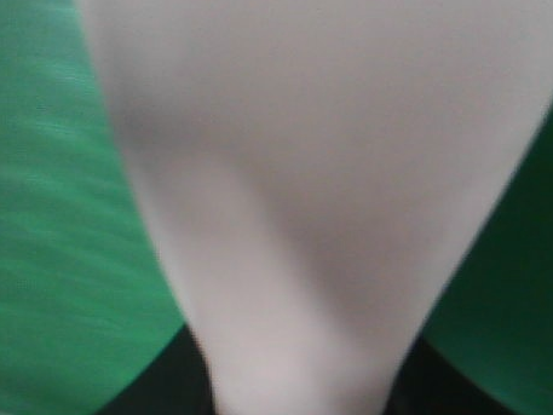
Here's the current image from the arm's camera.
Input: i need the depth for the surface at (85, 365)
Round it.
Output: approximately 24 centimetres
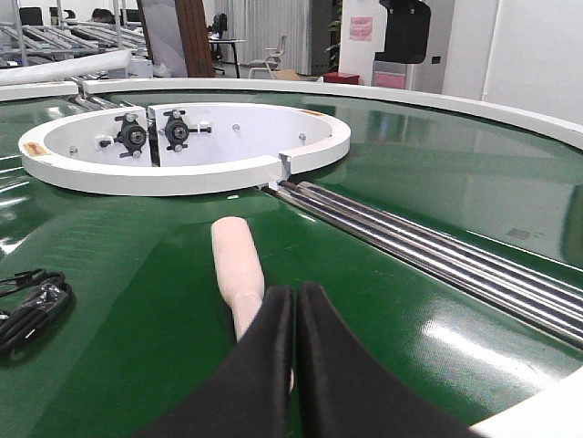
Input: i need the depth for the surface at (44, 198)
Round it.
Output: approximately 66 centimetres
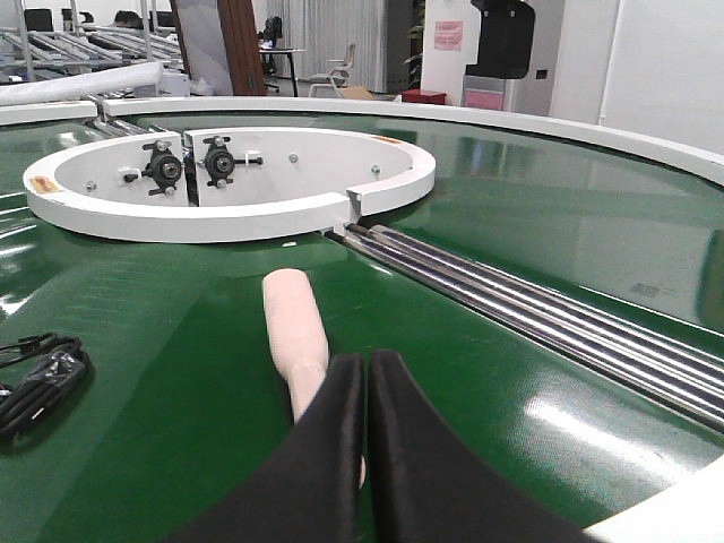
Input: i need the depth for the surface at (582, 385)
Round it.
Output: approximately 42 centimetres
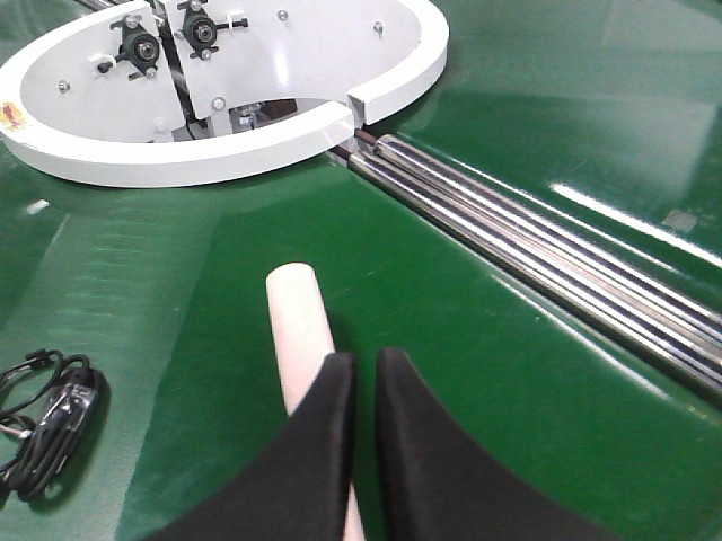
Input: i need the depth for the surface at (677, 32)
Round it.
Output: approximately 85 centimetres
